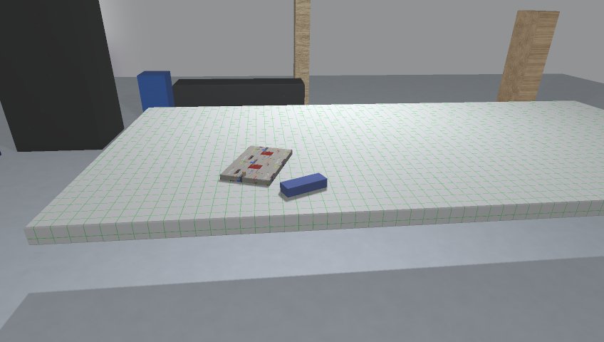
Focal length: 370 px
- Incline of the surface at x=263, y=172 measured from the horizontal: 0 deg
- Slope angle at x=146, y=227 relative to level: 90 deg
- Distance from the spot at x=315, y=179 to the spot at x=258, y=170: 11.0 cm
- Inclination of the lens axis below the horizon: 25 deg
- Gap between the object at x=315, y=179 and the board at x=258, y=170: 2.6 cm
